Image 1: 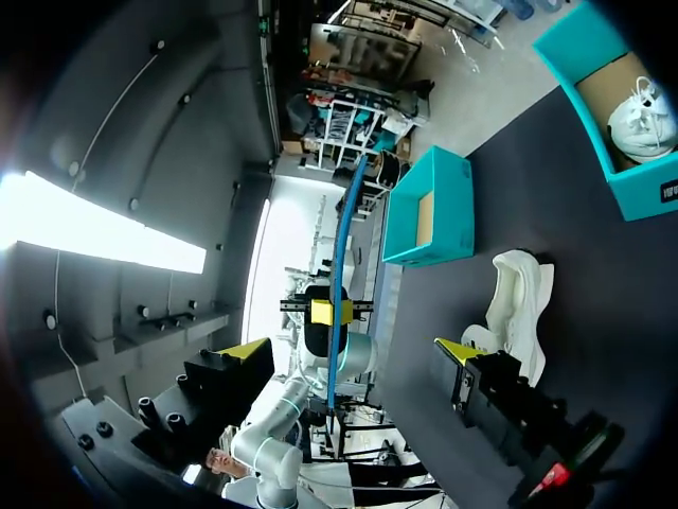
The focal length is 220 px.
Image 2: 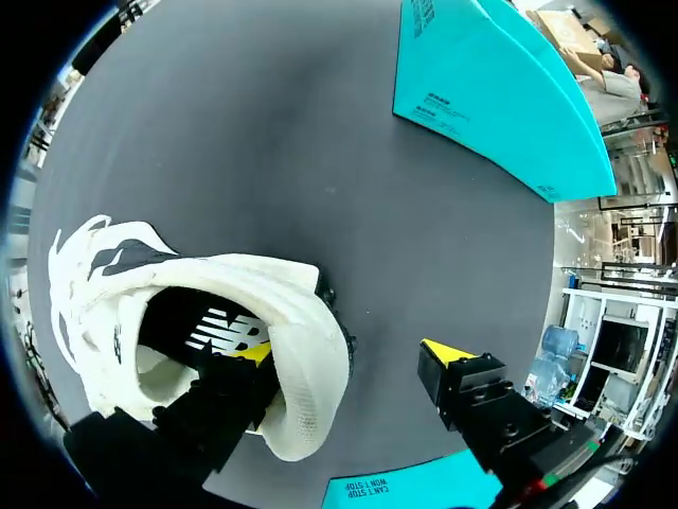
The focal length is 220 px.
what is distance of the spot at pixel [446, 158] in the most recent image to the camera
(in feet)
About 0.6 feet
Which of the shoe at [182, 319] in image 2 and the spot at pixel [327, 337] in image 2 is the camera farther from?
The shoe at [182, 319] in image 2
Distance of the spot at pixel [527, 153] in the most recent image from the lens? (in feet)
About 0.5 feet
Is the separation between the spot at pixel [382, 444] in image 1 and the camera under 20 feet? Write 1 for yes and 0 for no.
1
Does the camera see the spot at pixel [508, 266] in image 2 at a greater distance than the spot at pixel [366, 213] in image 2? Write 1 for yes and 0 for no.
1
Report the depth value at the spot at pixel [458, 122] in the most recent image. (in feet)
About 0.5 feet
